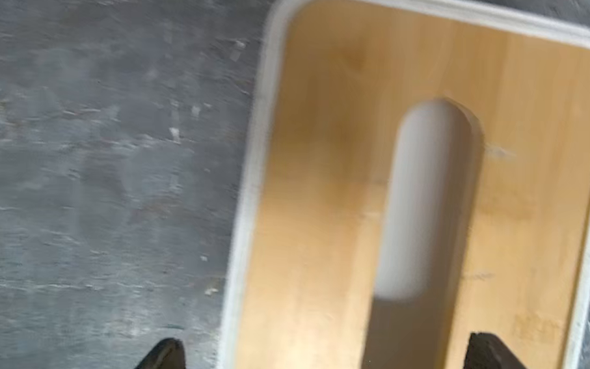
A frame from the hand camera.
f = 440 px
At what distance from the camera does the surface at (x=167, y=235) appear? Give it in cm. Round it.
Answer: Around 20 centimeters.
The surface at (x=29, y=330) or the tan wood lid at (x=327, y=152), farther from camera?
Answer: I'd go with the surface at (x=29, y=330).
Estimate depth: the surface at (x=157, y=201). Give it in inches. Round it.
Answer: 8 inches.
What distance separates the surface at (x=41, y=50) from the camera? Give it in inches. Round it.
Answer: Its depth is about 7 inches.
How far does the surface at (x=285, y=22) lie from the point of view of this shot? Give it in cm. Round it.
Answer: Looks like 14 centimeters.
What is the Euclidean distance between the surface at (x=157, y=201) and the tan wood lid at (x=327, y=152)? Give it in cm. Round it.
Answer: roughly 9 centimeters
